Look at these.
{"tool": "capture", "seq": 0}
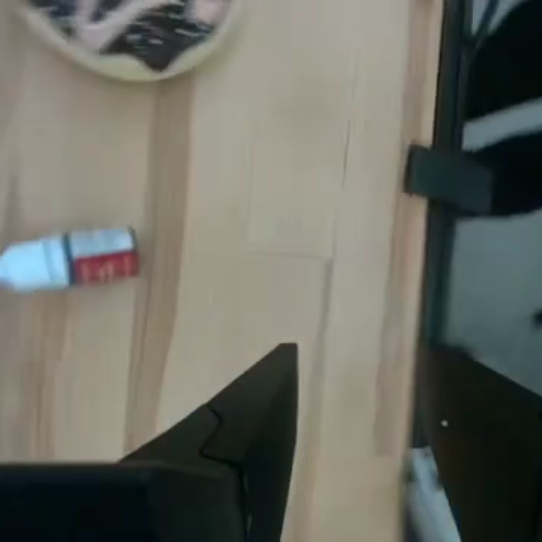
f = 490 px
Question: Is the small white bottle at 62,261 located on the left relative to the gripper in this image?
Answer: yes

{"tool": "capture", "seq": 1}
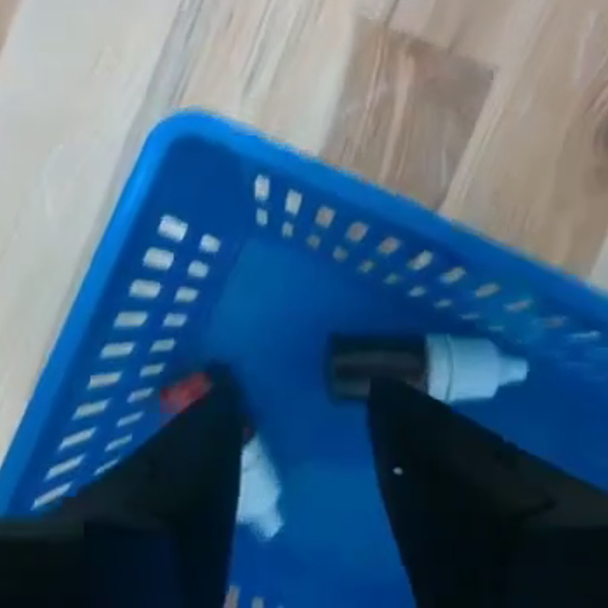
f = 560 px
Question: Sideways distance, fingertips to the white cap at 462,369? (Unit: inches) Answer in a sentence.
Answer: The sideways correction needed to align the end effector with the white cap at 462,369 is 1.6 inches right.

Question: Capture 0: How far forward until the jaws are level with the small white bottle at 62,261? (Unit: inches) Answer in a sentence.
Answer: Measured along the approach axis, the fingertips are short of the small white bottle at 62,261 by 2.6 inches.

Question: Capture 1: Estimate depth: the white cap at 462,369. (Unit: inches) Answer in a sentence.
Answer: The distance between the camera and the white cap at 462,369 comes out to 5.5 inches.

